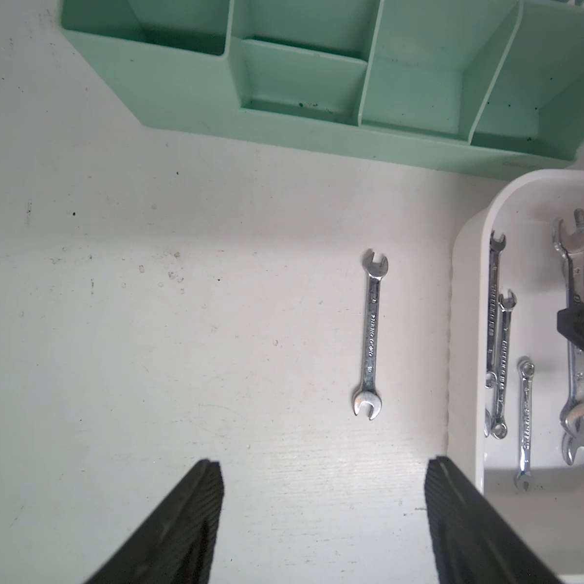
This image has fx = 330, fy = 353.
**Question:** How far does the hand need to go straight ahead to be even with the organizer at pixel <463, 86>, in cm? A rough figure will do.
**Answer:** Roughly 22 centimeters ahead of the tips.

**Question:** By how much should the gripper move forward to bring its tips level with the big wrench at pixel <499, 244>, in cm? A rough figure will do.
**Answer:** About 20 centimeters along the axis.

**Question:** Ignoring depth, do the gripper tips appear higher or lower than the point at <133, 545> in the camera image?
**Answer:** The gripper tips are higher in the camera image.

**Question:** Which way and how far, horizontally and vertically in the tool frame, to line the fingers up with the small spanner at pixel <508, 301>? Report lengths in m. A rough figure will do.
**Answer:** Shift 0.15 meters to the right and 0.04 meters down.

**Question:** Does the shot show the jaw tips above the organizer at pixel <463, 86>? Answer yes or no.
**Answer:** No.

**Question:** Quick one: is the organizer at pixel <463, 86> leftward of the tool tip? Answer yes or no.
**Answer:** no

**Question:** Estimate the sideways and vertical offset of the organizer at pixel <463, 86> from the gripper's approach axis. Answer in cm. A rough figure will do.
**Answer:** In gripper coordinates, pointing the fingers straight at the organizer at pixel <463, 86> calls for a shift of 10 centimeters to the right and 10 centimeters up.

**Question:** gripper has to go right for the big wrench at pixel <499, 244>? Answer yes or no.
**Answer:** yes

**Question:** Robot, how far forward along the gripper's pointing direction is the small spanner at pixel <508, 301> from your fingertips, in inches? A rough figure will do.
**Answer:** 7 inches ahead.

